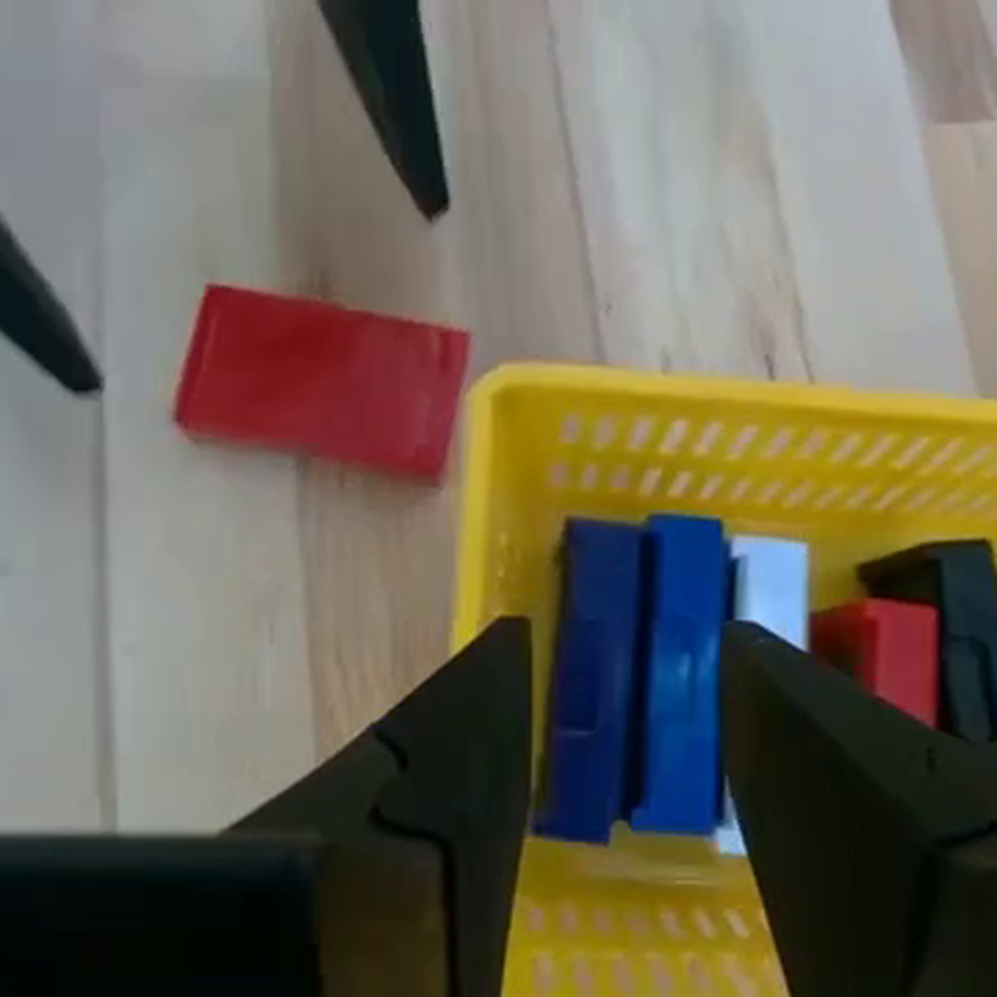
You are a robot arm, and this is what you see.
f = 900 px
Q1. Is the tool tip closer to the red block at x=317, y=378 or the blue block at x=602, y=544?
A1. The blue block

